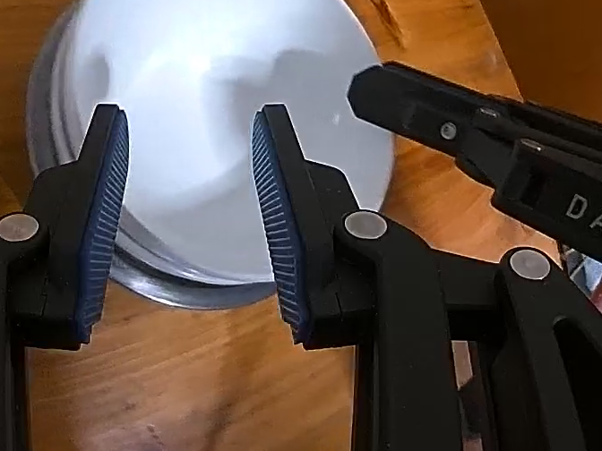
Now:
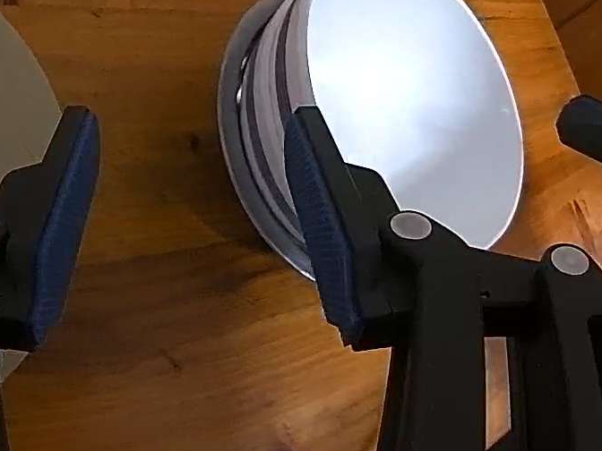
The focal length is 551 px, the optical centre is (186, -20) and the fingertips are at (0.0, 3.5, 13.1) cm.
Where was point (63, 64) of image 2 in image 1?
out of view
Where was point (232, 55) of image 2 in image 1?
[47, 52]
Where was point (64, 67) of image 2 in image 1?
out of view
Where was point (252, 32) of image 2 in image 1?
[61, 27]
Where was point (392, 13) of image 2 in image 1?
out of view
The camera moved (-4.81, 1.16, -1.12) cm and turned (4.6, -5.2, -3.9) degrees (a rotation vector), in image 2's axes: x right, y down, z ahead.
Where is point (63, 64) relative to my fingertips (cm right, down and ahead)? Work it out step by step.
In image 1: out of view, so can't triangulate
Depth ≈ 20.2 cm
Right of the camera ≈ -4.6 cm
Down from the camera ≈ 3.2 cm
From the fingertips = (right, down, depth) − fingertips = (-4.6, 3.2, 20.2) − (0.0, 3.5, 13.1) = (-4.6, -0.3, 7.1) cm
If I closed now, would that point be between the fingertips? no
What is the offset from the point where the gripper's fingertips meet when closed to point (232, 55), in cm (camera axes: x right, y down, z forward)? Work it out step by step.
In image 1: (47, 52)
Lens distortion: small
Without the rotation = (47, 52) rotated by (-4.6, 5.2, 3.9) degrees = (92, 88)
Shift in x = 92 − 232 = -140 px
Pixels from centre = 92 − 186 = -94 px
Depth = (focal length × move right − pixels from centre × move ahead) ÷ shift = (551 × (-4.81) − (-94) × (-1.12)) ÷ (-140) = (-2650.31 − 105.28) ÷ (-140) = -2755.59 ÷ (-140) = 19.7 cm
Right of the camera = (x − centre x) × depth ÷ focal length = (232 − 186) × 19.7 ÷ 551 = 1.6 cm
Down from the camera = (y − centre y) × depth ÷ focal length = (55 − (-20)) × 19.7 ÷ 551 = 2.7 cm
From the fingertips = (right, down, depth) − fingertips = (1.6, 2.7, 19.7) − (0.0, 3.5, 13.1) = (1.6, -0.8, 6.6) cm
If I closed now, would that point be between the fingertips? no
